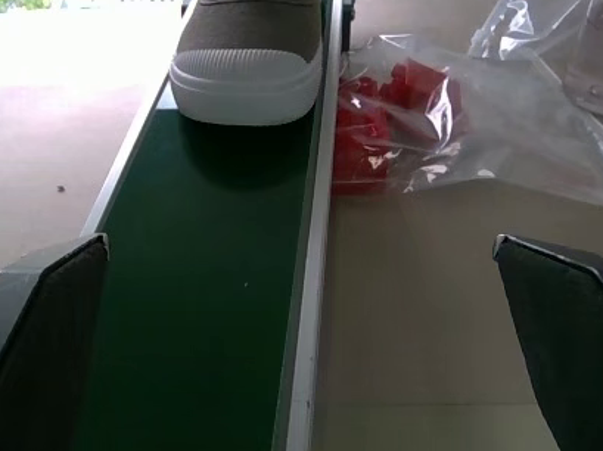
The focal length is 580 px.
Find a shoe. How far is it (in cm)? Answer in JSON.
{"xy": [248, 56], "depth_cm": 24.4}
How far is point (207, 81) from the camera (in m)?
0.248
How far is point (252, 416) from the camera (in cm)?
15.7
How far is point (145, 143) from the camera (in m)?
0.252
